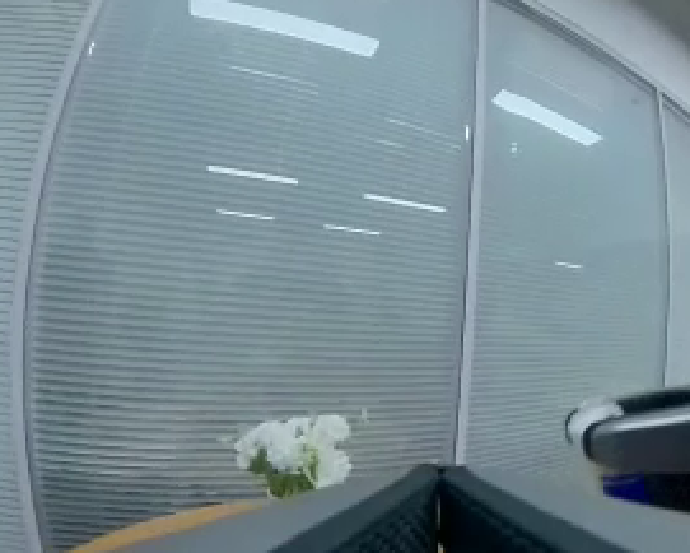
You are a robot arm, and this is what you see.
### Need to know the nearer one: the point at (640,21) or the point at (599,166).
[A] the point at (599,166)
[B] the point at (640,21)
A

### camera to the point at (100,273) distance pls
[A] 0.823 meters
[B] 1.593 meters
A

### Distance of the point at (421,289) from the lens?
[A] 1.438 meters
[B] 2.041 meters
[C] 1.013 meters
C

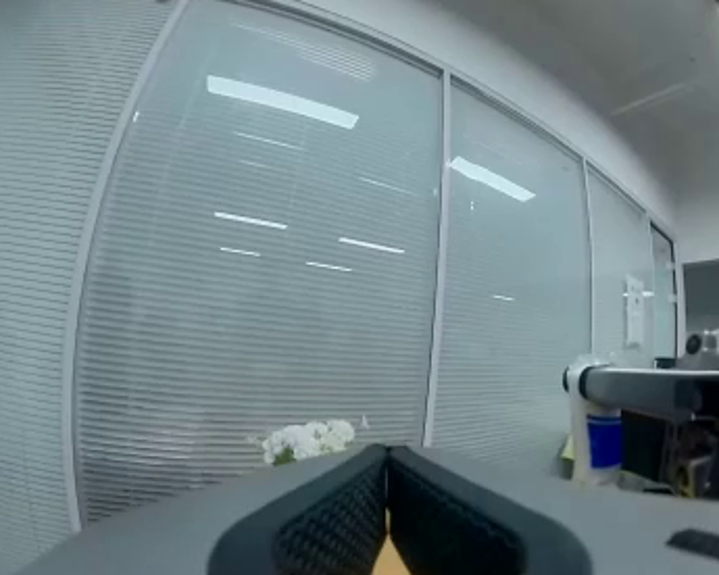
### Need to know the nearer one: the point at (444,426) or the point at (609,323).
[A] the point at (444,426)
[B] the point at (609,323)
A

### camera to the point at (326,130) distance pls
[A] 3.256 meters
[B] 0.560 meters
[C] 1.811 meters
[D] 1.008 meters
D

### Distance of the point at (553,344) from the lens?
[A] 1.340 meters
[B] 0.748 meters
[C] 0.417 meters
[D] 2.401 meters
A

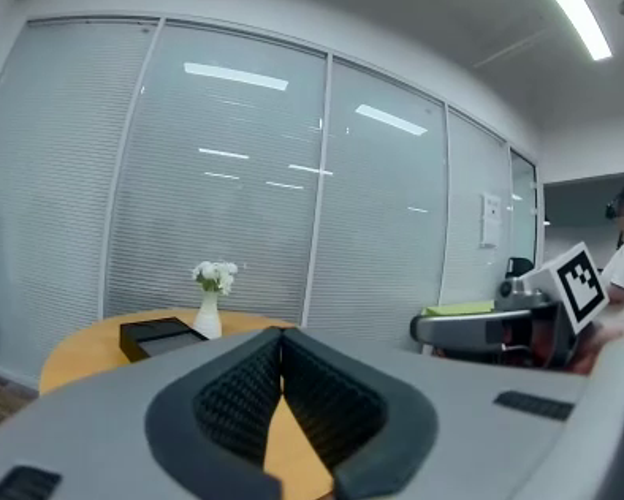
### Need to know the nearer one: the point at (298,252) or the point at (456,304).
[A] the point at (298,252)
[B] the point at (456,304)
A

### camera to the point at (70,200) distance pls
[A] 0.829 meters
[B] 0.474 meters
A

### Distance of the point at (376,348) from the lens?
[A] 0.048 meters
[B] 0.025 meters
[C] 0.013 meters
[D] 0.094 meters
D

